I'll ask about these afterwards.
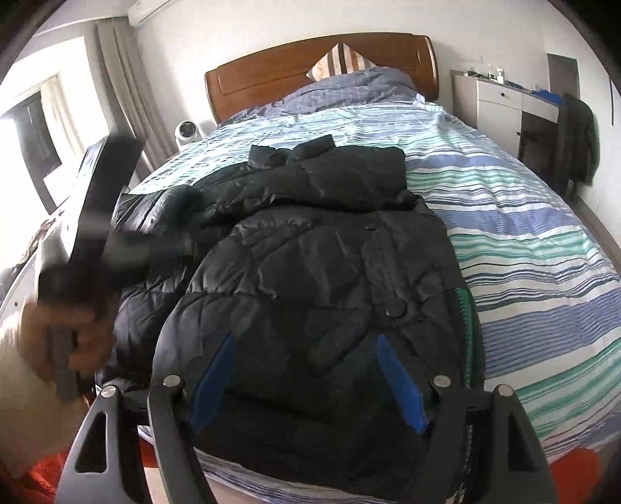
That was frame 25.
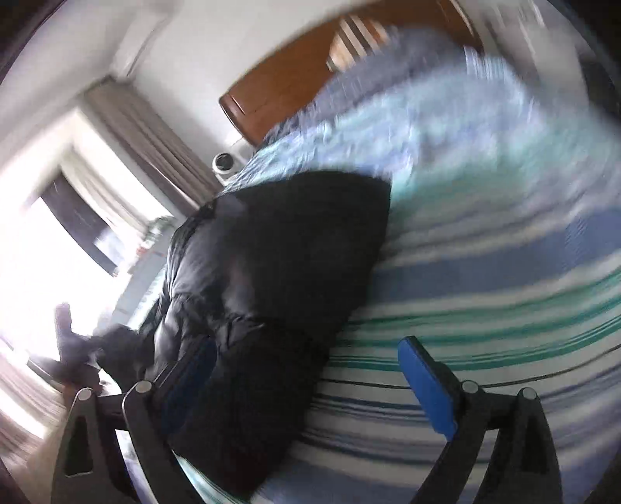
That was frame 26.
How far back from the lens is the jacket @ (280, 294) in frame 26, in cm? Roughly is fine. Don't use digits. eighteen centimetres
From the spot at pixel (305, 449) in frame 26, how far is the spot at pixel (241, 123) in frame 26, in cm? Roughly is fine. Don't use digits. one hundred ninety centimetres
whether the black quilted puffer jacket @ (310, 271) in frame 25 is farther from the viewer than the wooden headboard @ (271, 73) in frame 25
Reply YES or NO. NO
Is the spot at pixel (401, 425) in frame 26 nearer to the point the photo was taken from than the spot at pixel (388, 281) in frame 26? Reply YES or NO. YES
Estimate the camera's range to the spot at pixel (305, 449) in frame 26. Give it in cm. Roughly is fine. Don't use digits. fourteen centimetres
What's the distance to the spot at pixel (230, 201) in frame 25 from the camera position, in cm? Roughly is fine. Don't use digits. thirty-two centimetres
